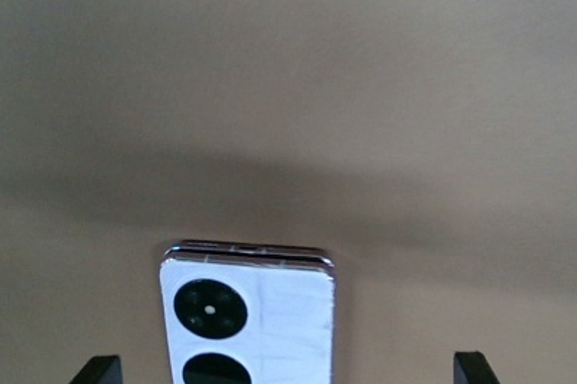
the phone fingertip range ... 7 centimetres
